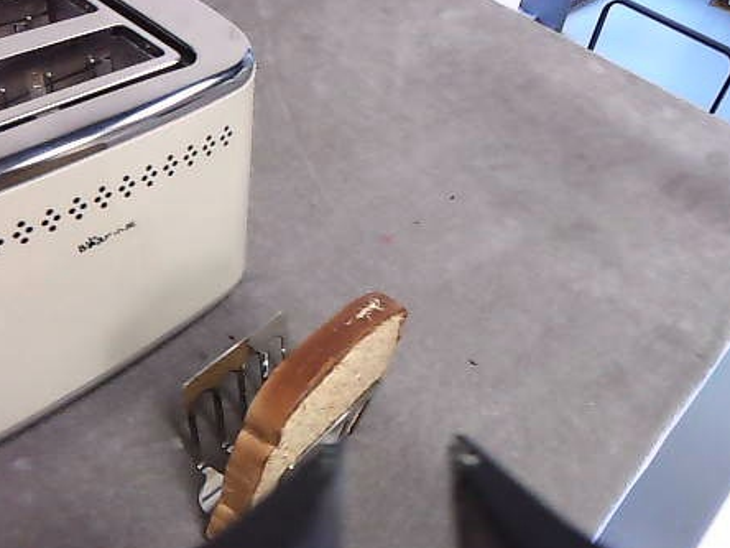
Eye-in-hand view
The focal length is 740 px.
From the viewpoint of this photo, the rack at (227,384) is 18 in away.
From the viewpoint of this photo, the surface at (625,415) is 20 in away.
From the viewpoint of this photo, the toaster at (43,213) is 13 in away.
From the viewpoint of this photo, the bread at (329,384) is 13 in away.
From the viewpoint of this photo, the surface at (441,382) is 20 in away.
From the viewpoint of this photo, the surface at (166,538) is 15 in away.
